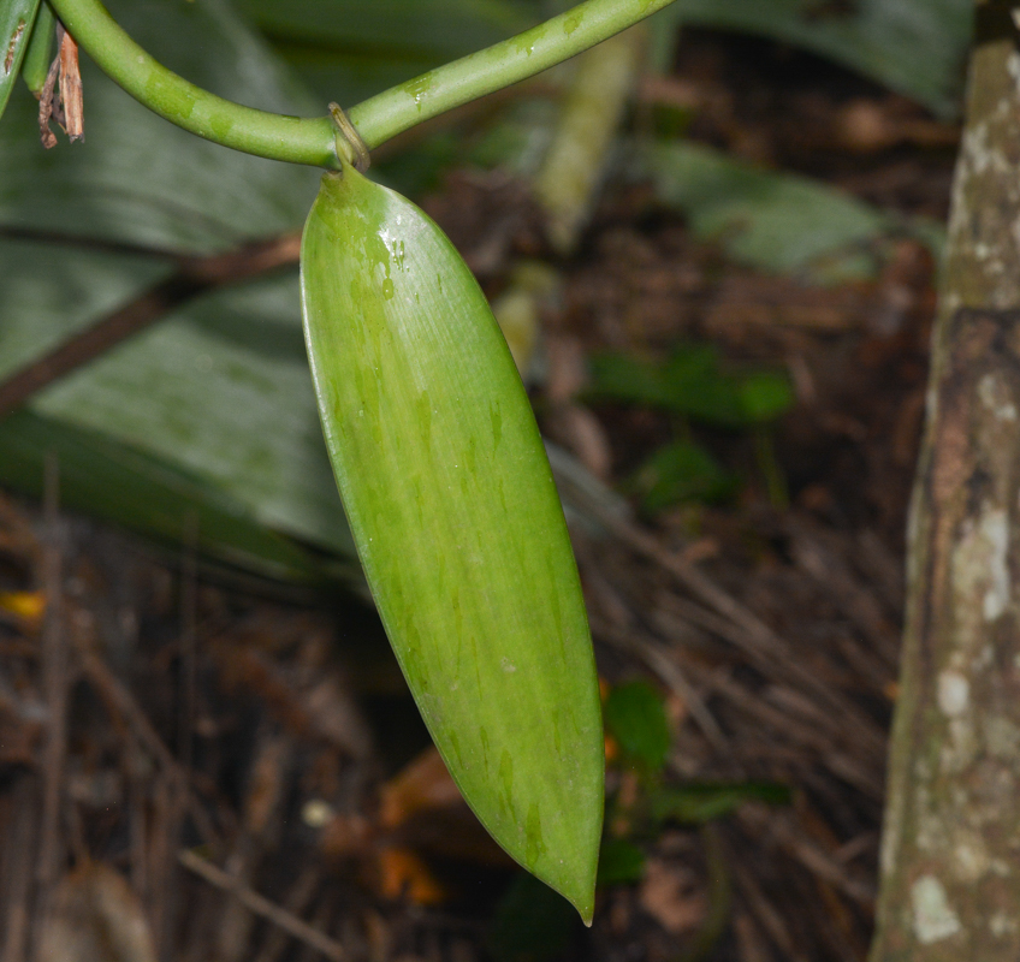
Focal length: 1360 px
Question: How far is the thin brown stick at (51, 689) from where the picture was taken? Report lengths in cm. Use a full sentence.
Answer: The thin brown stick at (51, 689) lies at roughly 39.3 cm from the camera.

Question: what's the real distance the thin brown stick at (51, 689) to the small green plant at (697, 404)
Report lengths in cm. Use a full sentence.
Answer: The estimated distance from the small green plant at (697, 404) to the thin brown stick at (51, 689) is 23.9 cm.

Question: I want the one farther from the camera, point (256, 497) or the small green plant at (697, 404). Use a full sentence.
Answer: Checking point (256, 497) against the small green plant at (697, 404), the farther from the camera turns out to be the small green plant at (697, 404).

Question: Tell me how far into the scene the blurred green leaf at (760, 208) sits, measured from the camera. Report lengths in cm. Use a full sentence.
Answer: The distance from the camera to the blurred green leaf at (760, 208) is 56.3 cm.

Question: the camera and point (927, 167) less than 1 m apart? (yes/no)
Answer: Yes

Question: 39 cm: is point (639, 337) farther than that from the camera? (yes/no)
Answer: Yes

